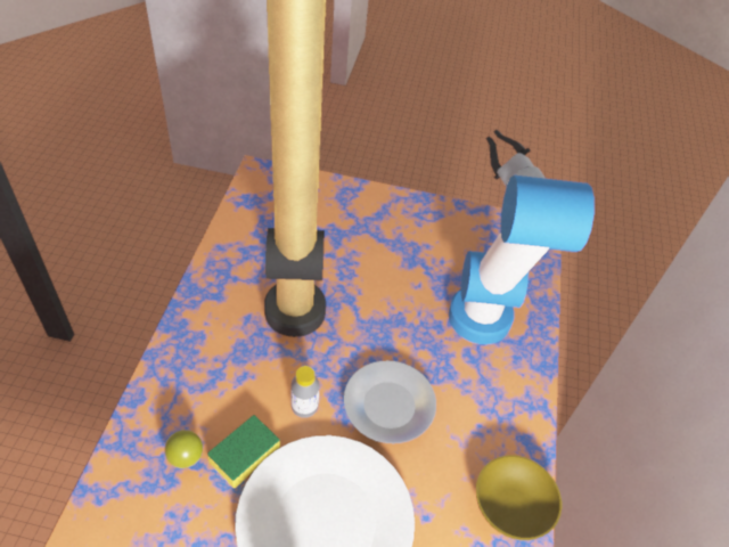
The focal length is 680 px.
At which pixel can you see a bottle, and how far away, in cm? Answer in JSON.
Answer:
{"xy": [304, 392], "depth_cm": 106.4}

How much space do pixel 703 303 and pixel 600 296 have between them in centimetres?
128.7

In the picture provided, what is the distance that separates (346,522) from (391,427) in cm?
17.3

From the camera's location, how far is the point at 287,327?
1.197 m

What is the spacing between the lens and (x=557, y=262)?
1.394 meters

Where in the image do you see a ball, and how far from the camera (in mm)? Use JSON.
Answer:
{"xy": [183, 449], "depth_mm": 1012}

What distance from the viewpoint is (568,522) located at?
1.860m

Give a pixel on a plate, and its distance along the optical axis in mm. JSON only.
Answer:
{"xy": [390, 401], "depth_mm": 1149}

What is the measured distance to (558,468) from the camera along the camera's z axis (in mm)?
2078

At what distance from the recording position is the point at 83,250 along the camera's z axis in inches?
98.95

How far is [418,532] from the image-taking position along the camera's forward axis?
1.014 metres

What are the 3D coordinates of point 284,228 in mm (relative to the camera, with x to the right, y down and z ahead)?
(-123, -69, 1033)

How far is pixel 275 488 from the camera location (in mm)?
1031

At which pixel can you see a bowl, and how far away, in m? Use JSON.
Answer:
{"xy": [518, 498], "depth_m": 1.057}

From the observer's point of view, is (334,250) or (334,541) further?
(334,250)

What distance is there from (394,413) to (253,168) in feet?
2.186

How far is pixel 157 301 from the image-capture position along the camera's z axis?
2.391 meters

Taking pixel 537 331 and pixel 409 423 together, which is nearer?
pixel 409 423

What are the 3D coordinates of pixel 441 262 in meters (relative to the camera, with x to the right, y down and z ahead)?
(0.156, -0.022, 1.368)

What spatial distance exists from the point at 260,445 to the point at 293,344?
21.6cm

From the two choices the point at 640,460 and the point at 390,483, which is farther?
the point at 640,460
